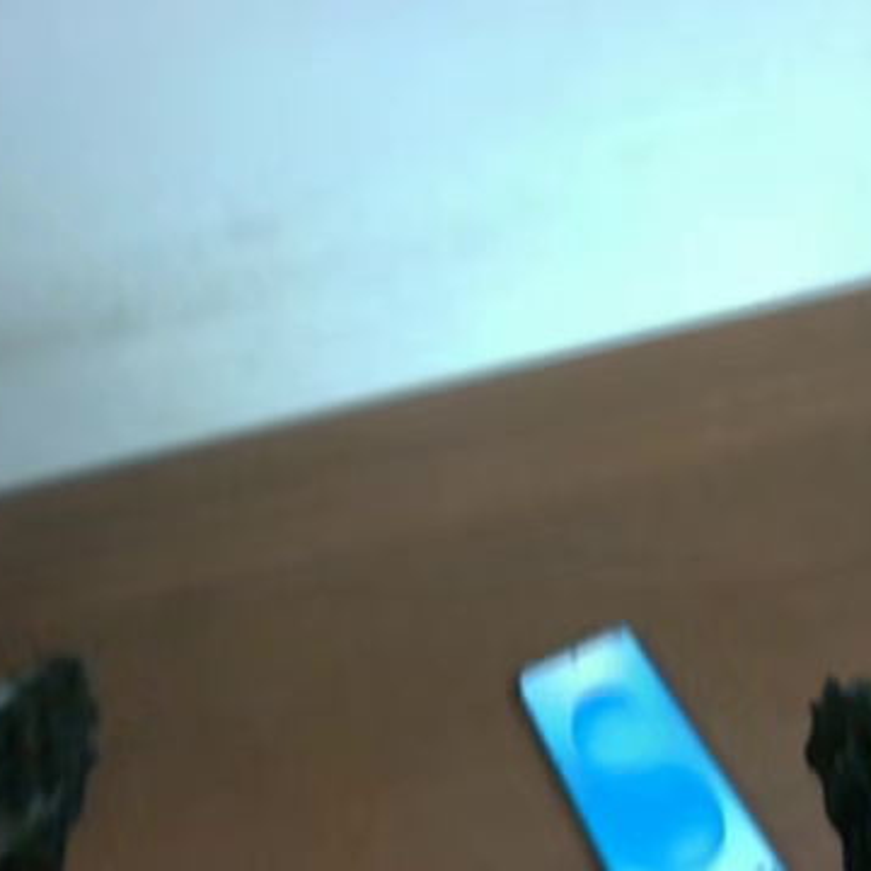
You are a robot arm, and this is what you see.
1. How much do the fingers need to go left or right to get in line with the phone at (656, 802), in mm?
Right: 95 mm.
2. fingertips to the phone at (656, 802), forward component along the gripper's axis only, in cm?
20.1 cm.
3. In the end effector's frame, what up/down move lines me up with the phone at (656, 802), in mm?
Down: 265 mm.
